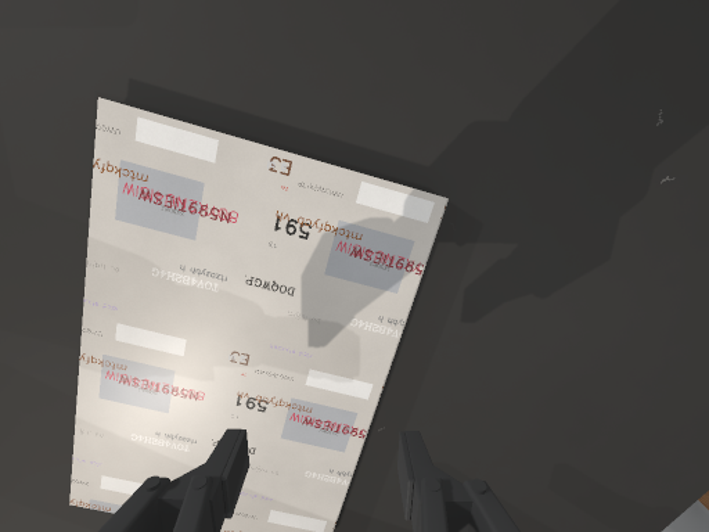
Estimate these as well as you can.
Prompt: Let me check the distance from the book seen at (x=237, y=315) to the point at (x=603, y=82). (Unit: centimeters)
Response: ~20.4 centimetres.

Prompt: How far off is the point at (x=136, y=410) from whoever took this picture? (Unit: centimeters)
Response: ~18.6 centimetres.

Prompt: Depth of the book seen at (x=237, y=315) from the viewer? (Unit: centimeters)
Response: ~17.1 centimetres.

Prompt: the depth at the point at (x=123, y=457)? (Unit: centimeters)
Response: ~19.4 centimetres.

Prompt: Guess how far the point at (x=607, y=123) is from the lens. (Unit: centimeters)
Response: ~16.0 centimetres.

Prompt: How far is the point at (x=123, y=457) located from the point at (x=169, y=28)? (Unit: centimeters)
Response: ~22.3 centimetres.

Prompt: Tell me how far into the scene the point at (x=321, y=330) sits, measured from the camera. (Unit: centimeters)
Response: ~17.4 centimetres.

